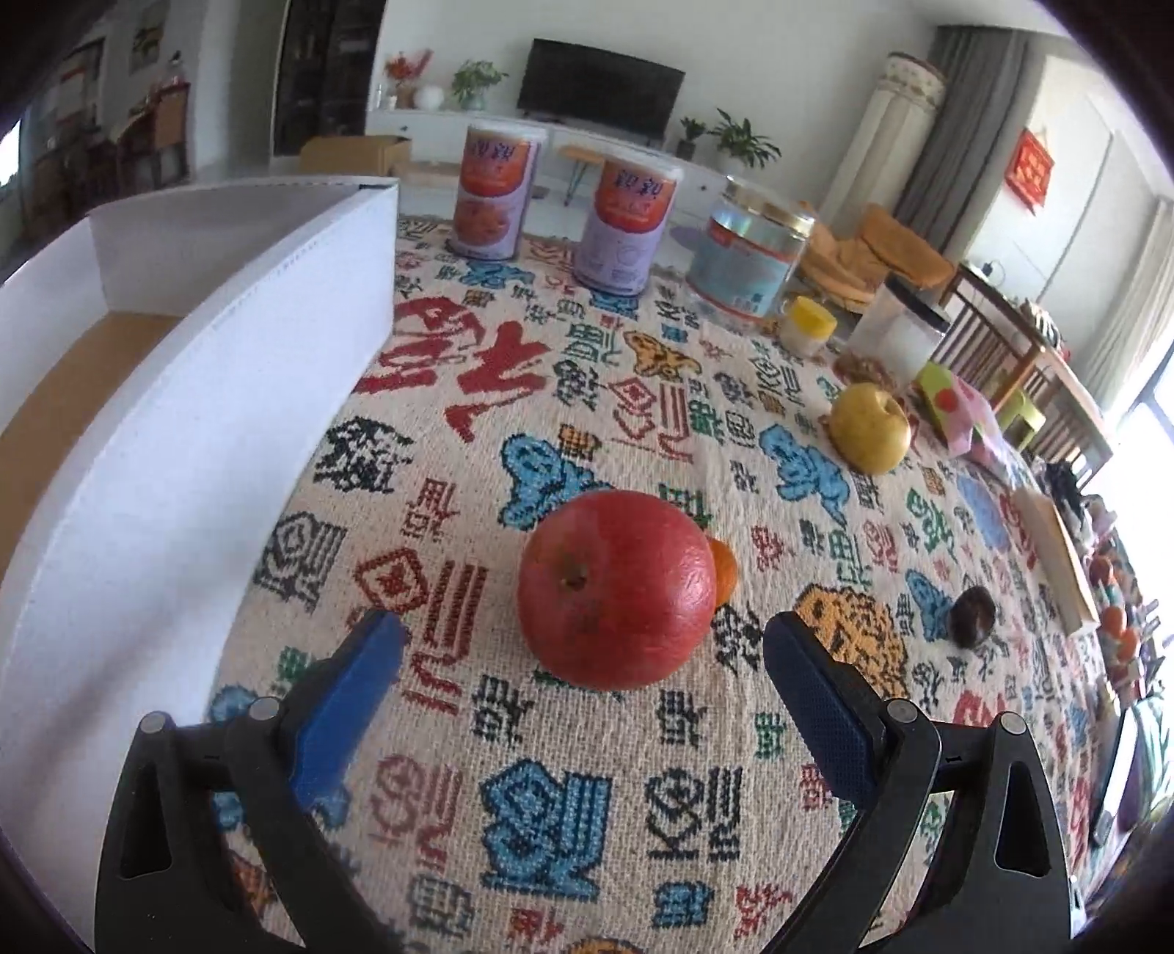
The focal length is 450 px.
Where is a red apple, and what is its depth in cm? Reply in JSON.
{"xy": [617, 589], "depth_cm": 12.1}
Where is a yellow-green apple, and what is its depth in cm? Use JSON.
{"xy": [872, 425], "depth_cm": 26.1}
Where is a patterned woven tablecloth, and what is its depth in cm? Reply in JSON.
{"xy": [588, 793], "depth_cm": 13.0}
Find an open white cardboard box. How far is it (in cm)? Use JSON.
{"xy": [221, 411], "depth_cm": 10.6}
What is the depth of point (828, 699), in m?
0.072
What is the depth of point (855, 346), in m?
0.378
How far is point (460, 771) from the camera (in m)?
0.125
